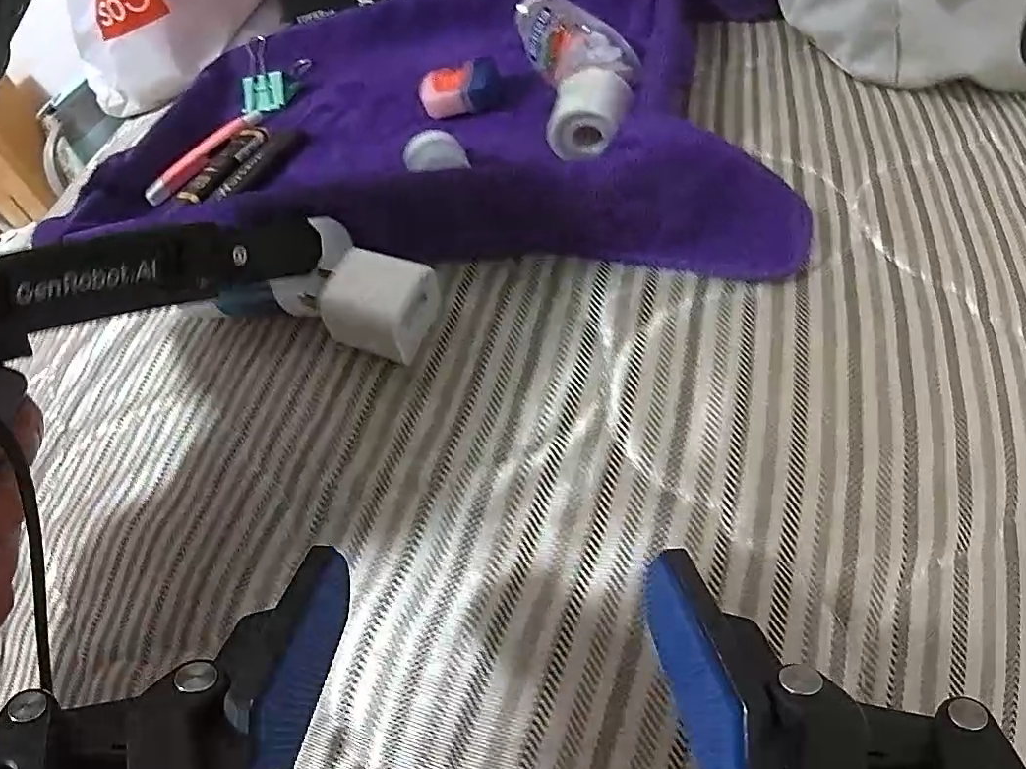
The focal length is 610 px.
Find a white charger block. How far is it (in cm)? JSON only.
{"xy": [379, 305], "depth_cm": 17.7}
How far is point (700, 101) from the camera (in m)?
0.229
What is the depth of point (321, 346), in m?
0.211
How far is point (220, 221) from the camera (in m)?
0.224
